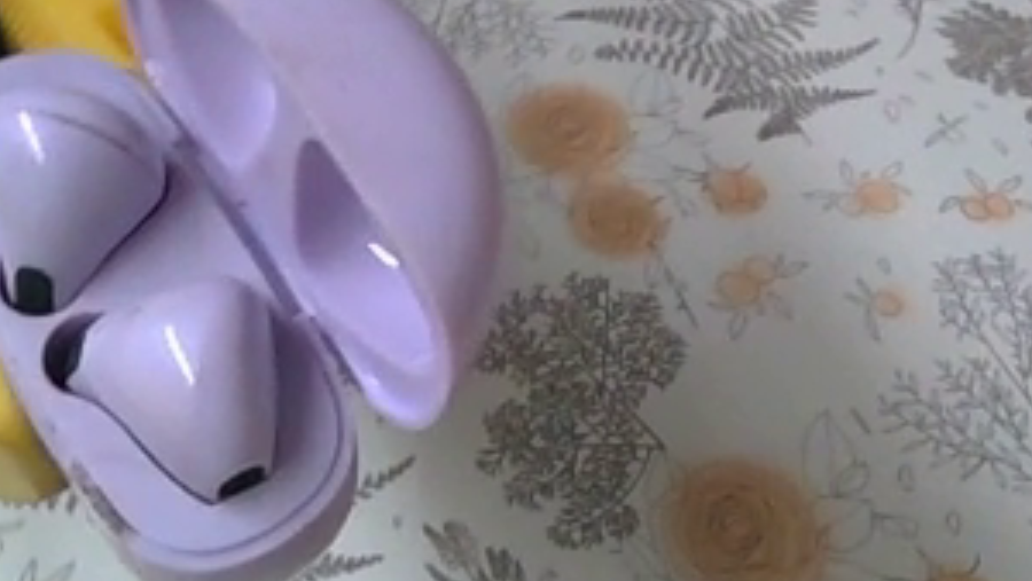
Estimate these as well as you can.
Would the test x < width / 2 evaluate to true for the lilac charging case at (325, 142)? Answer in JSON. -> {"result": "yes"}
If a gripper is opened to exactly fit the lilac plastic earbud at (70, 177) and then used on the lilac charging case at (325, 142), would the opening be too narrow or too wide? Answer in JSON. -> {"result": "too narrow"}
